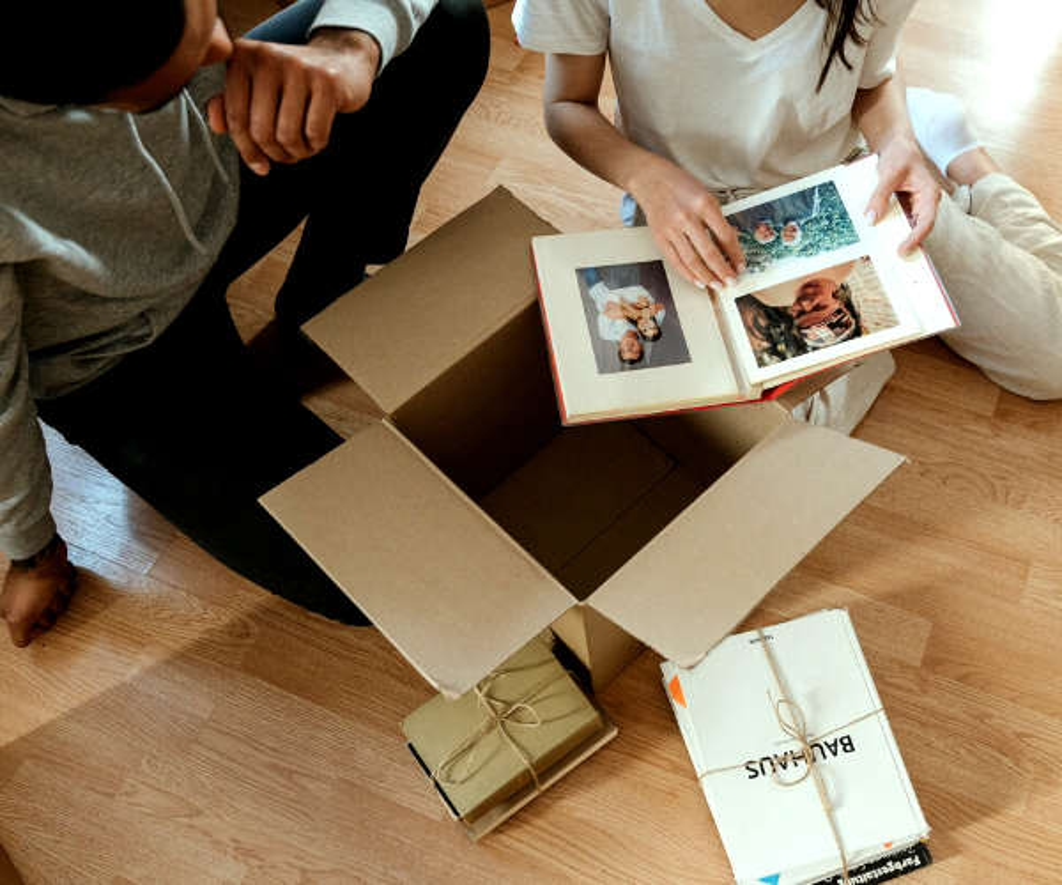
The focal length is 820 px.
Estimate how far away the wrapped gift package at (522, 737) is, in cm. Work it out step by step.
Edge pixels: (432, 785), (576, 677)
True size ≈ 19.1 cm
Apparent size = √((576 - 432)² + (785 - 677)²) = 180 px
Depth = focal length · true size / apparent size = 820 · 19.1 / 180 = 87.0 cm
